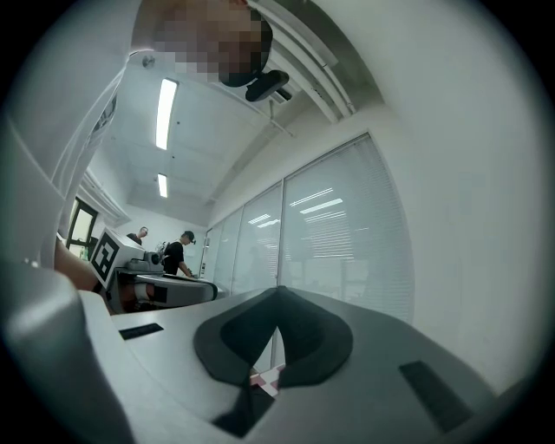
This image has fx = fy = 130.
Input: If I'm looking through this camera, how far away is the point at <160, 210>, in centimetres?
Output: 328.4 centimetres
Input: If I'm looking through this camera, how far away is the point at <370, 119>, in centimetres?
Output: 89.3 centimetres
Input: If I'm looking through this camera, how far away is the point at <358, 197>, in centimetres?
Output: 89.1 centimetres
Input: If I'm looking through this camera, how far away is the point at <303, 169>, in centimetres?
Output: 144.7 centimetres
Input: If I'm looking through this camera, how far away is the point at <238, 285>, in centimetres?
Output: 182.5 centimetres
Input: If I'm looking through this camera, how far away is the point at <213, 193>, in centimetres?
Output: 371.3 centimetres
